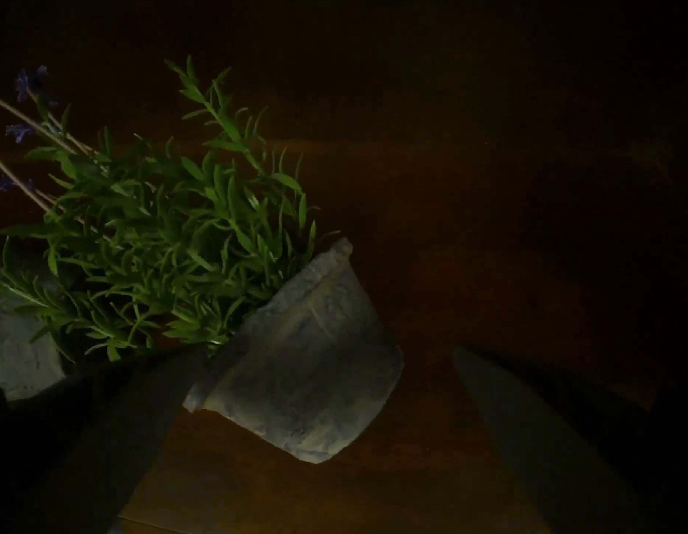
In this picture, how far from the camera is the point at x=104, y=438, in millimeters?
about 65 millimeters
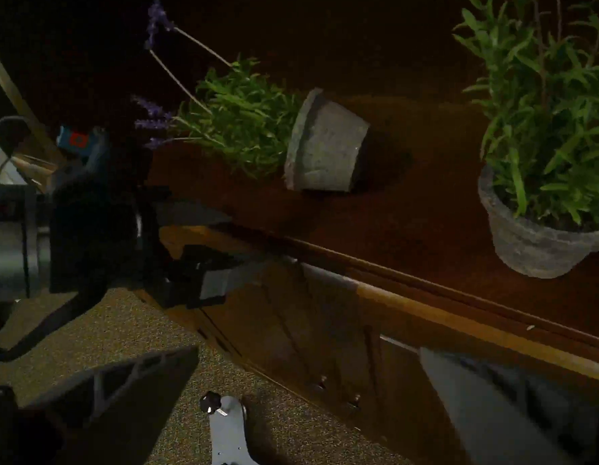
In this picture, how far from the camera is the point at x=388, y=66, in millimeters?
about 431 millimeters
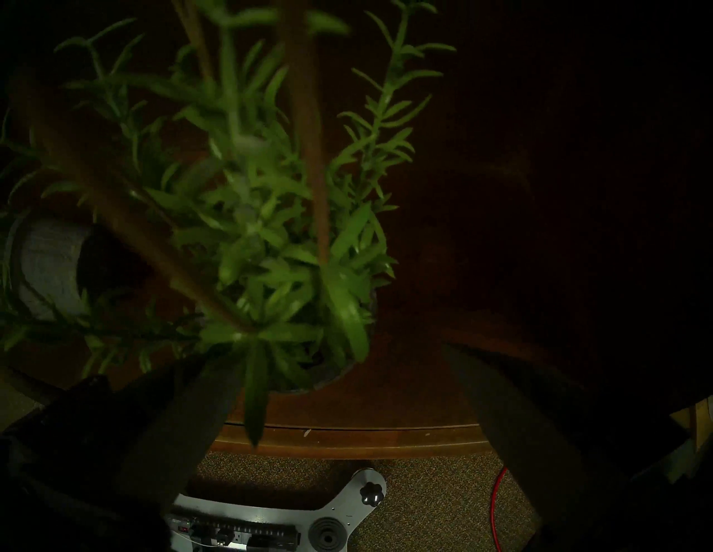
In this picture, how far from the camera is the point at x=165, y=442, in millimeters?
about 58 millimeters
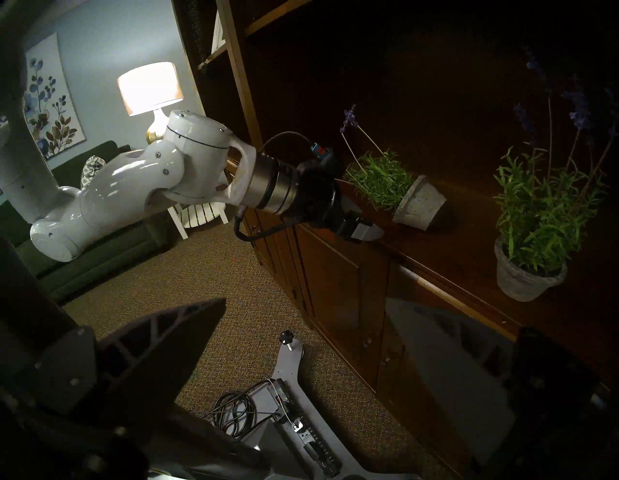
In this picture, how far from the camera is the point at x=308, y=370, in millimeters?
about 983 millimeters
